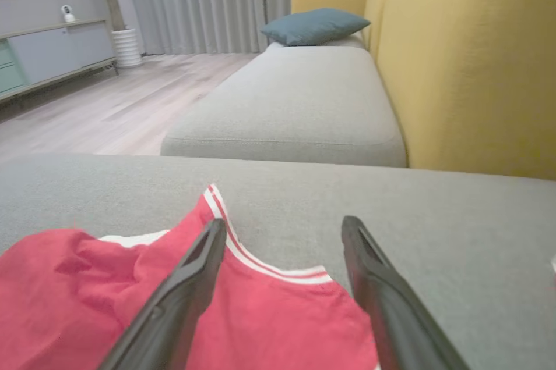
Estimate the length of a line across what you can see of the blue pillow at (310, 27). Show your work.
True span: about 54.1 cm
Edge pixels: (267, 36), (363, 18)
Apparent span = sqrt((363 - 267)^2 + (36 - 18)^2) = 98 px
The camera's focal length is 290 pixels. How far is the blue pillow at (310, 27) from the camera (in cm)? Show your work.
Depth = focal length * true span / apparent span = 290 * 54.1 / 98 = 160.1 cm
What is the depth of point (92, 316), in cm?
19.6
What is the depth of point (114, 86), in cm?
249.4
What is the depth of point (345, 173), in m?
0.405
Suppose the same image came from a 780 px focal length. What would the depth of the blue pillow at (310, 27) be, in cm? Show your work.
Depth = focal length * true span / apparent span = 780 * 54.1 / 98 = 430.6 cm
